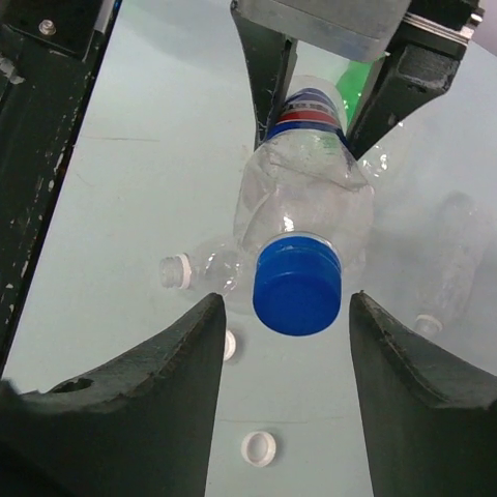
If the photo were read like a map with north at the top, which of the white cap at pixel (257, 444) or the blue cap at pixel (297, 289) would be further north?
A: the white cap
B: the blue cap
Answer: B
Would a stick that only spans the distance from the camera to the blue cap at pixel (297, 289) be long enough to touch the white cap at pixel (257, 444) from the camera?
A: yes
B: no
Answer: B
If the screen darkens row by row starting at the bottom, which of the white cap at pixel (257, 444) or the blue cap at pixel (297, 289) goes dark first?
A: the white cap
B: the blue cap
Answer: A
